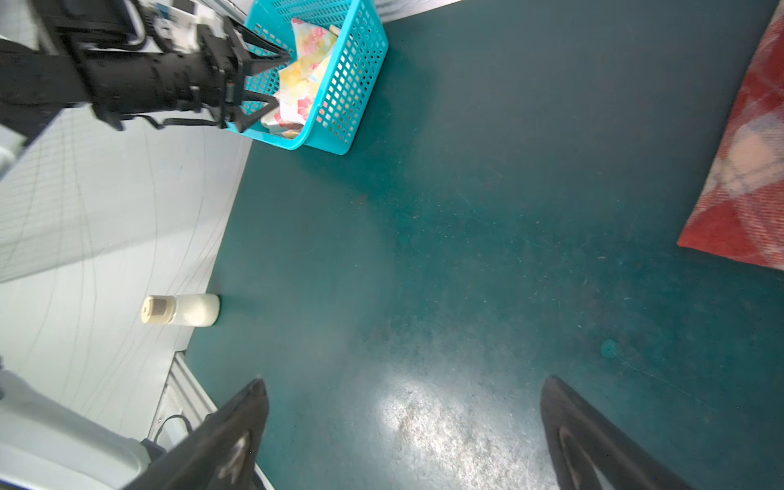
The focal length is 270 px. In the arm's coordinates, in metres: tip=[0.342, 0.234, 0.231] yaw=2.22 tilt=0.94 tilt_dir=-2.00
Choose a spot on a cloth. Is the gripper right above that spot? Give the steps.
Cloth: pixel (722, 218)
Where the gripper would land: (518, 356)
Offset right in the image ~ 0.156 m
Offset up in the image ~ 0.091 m
Image right, in the arm's axes = (cos(yaw), sin(yaw)) = (cos(2.22), sin(2.22)) = (-0.605, 0.797)
Image up, in the arm's axes = (-sin(yaw), cos(yaw)) = (-0.797, -0.605)
Move = offset right * image right + offset up * image up = 0.156 * (-0.605, 0.797) + 0.091 * (-0.797, -0.605) = (-0.167, 0.069) m
New position = tip + move = (0.342, 0.234) + (-0.167, 0.069) = (0.175, 0.303) m
Distance to move = sqrt((-0.167)**2 + 0.069**2) = 0.181 m
Lined up (within 0.02 m)? 0.181 >= 0.02, so no
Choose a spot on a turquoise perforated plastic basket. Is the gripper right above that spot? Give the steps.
Turquoise perforated plastic basket: pixel (328, 133)
Where the gripper would land: (518, 356)
Offset right in the image ~ -0.213 m
Offset up in the image ~ 0.286 m
Image right, in the arm's axes = (cos(yaw), sin(yaw)) = (cos(2.22), sin(2.22)) = (-0.605, 0.797)
Image up, in the arm's axes = (-sin(yaw), cos(yaw)) = (-0.797, -0.605)
Move = offset right * image right + offset up * image up = -0.213 * (-0.605, 0.797) + 0.286 * (-0.797, -0.605) = (-0.099, -0.343) m
New position = tip + move = (0.342, 0.234) + (-0.099, -0.343) = (0.243, -0.109) m
Distance to move = sqrt((-0.099)**2 + (-0.343)**2) = 0.357 m
Lined up (within 0.02 m)? 0.357 >= 0.02, so no
